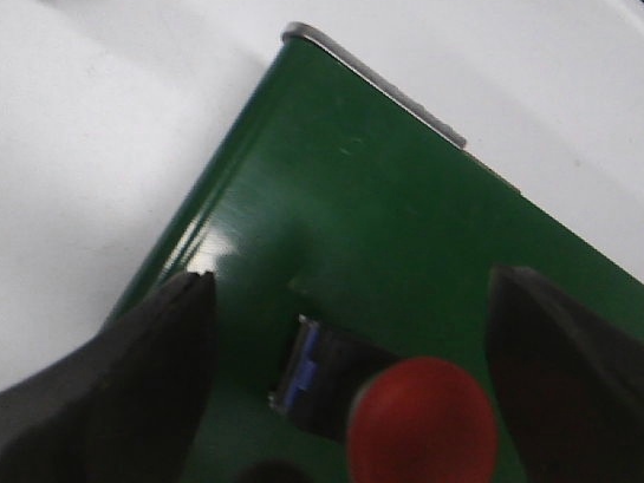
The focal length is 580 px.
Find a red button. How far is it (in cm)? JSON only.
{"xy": [423, 423], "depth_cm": 13.0}
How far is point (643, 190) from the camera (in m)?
0.352
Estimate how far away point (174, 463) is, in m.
0.096
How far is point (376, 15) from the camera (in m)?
0.299
